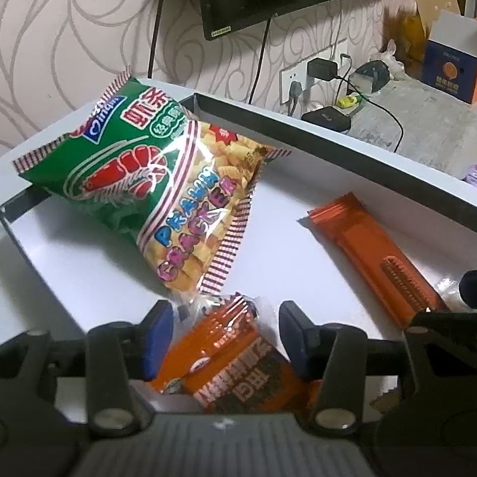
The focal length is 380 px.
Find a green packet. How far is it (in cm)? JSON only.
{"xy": [169, 180], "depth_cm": 18.9}
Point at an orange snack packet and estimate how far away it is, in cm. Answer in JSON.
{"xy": [405, 293], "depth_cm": 16.4}
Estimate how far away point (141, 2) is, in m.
0.50
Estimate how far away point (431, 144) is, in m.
0.89
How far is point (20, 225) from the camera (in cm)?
21.3
